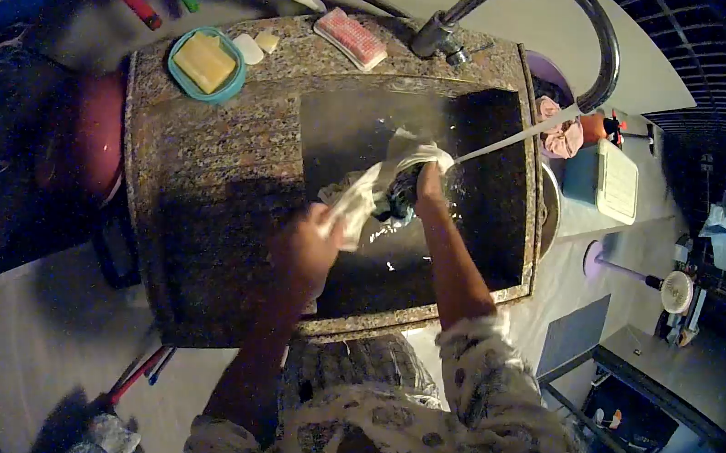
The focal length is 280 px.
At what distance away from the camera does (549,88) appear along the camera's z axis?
75.1cm

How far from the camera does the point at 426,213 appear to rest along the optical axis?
0.490 meters

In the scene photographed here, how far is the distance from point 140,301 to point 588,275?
8.544ft

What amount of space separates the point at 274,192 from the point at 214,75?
24.2 cm

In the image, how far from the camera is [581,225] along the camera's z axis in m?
1.046

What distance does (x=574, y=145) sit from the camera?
74.3cm

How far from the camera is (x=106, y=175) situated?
0.410 meters

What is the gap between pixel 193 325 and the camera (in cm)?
44.6

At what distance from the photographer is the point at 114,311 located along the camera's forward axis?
1.412ft

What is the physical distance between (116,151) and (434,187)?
65.7cm

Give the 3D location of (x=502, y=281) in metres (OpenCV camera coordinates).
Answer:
(0.324, 0.125, 0.586)

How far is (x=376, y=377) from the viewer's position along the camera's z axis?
0.540 m

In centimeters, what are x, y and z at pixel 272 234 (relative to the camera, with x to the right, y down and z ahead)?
(-16.3, 1.4, 49.0)

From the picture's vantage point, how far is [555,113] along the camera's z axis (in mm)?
739

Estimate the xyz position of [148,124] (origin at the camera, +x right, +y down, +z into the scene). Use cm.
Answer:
(-38.2, -19.1, 37.6)
